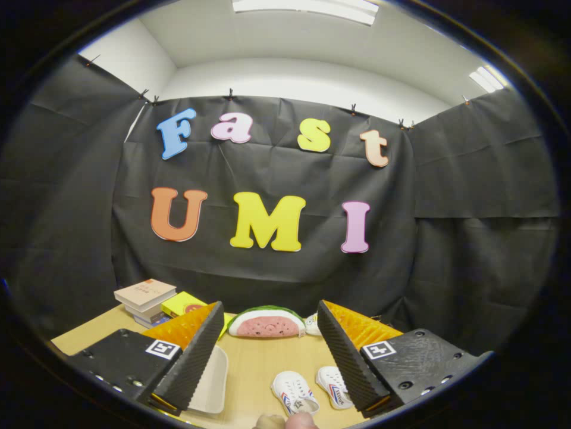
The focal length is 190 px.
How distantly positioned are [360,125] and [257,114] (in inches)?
26.60

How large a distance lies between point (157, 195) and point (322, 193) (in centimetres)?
92.4

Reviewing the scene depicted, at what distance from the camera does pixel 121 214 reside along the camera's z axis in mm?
799

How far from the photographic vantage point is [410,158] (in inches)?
40.97

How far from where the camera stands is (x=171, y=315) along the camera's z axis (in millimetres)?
530

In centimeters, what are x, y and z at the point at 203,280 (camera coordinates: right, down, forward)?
(-42.7, 39.7, 88.0)

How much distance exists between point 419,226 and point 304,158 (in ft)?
2.754

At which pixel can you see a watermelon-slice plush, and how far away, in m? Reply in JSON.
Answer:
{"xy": [267, 322], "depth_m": 0.582}

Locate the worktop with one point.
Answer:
(260, 363)

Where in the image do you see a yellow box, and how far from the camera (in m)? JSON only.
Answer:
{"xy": [182, 303], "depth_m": 0.604}

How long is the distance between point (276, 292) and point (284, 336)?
1.056ft

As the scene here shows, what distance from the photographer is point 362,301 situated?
0.936 metres

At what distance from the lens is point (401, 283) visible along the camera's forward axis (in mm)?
935

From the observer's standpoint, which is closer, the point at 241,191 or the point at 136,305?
the point at 136,305

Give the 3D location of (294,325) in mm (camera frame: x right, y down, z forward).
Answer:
(39, 472, 605)

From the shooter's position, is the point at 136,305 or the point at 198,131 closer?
the point at 136,305

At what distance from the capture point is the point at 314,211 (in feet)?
3.212

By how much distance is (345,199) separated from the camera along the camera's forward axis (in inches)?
39.23

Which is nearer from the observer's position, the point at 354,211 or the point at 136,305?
the point at 136,305

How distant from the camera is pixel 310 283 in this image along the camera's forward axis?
0.931 metres
